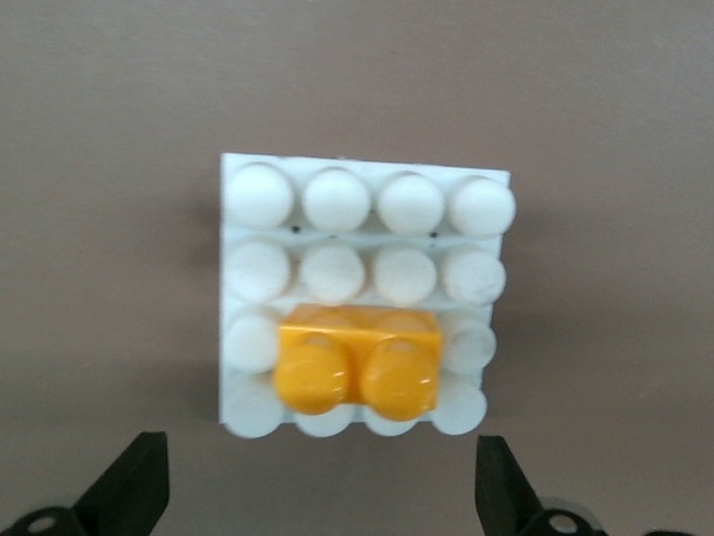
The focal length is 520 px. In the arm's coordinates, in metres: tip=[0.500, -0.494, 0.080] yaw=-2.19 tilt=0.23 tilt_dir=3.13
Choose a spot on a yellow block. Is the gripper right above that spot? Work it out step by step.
Yellow block: at (348, 353)
Spot straight below the gripper: (318, 398)
Error right in the picture ≈ 0.013 m
Error up in the picture ≈ 0.011 m
Picture right, in the arm's axes = (cos(yaw), sin(yaw)) = (cos(-2.19), sin(-2.19)) = (-0.580, -0.814)
Picture up, in the arm's axes = (-sin(yaw), cos(yaw)) = (0.814, -0.580)
Move = error right × picture right + error up × picture up = 0.013 × (-0.580, -0.814) + 0.011 × (0.814, -0.580) = (0.001, -0.017) m
New position = tip + move = (0.500, -0.494) + (0.001, -0.017) = (0.501, -0.511) m
Distance to move = √(0.001² + (-0.017)²) = 0.017 m
Lined up (within 0.02 m)? 0.017 < 0.02, so yes
